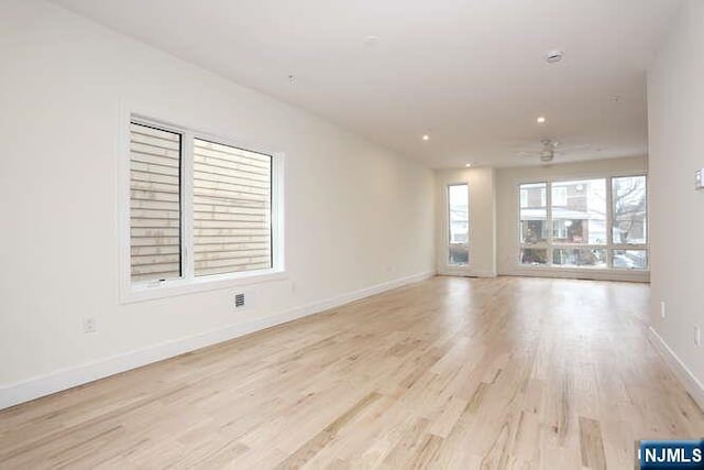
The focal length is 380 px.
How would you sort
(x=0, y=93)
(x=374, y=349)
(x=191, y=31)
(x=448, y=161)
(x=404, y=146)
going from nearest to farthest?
(x=0, y=93) → (x=191, y=31) → (x=374, y=349) → (x=404, y=146) → (x=448, y=161)

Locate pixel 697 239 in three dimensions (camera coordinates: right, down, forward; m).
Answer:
(2.22, 0.03, 2.41)

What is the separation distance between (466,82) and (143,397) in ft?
13.4

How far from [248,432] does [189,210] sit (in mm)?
2366

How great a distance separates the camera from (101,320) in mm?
2916

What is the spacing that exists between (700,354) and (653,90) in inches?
97.6

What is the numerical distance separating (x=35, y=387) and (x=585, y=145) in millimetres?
8360

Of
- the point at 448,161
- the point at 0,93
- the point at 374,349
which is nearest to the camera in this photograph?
the point at 0,93

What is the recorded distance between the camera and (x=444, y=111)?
5.03 m

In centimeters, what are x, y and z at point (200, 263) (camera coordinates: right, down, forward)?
(-158, 30, 391)

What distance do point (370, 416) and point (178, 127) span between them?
305 centimetres

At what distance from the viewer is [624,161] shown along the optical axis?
328 inches

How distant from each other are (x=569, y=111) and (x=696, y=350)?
3603 millimetres

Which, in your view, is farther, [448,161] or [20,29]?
[448,161]

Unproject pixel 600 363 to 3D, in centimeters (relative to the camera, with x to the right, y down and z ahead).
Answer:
(208, 108, 315)

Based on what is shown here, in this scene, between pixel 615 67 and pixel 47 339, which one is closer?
pixel 47 339

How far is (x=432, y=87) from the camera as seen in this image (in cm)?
418

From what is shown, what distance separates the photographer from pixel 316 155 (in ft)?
17.4

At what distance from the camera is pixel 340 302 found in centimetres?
577

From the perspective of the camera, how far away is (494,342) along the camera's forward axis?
376 centimetres

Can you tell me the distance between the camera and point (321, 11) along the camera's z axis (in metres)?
2.77

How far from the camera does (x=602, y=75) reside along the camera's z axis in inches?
153

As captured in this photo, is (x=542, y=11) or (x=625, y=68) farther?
(x=625, y=68)
